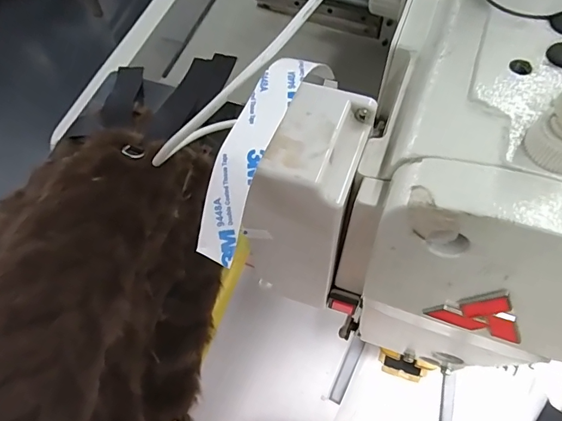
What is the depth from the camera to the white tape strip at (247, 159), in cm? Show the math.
Opposite edges: (309, 61), (198, 252)
Physical span across the line of sight ~ 8.4 cm
Span in pixels = sqrt((309 - 198)**2 + (252 - 61)**2) = 221 px
Focal length ~ 420 px
Depth = focal length * physical span / span in pixels = 420 * 8.4 / 221 = 16.0 cm
